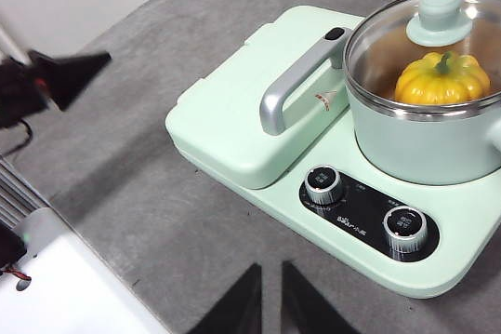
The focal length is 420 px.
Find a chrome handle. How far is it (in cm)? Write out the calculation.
Position in the image: (290, 85)
Endpoints: (261, 124), (349, 28)
Apparent size = √((349 - 261)² + (124 - 28)²) = 130 px
True size ≈ 13.5 cm
Distance from the camera = focal length × true size / apparent size = 420 × 13.5 / 130 = 43.6 cm
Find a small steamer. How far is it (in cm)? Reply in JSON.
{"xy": [429, 145], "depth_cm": 33.2}
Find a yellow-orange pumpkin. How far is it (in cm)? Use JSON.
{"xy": [441, 78], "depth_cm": 37.3}
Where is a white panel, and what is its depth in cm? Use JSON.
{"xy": [68, 327], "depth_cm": 44.7}
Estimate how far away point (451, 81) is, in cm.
36.8
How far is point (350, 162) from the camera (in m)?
0.414
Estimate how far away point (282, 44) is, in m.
0.510
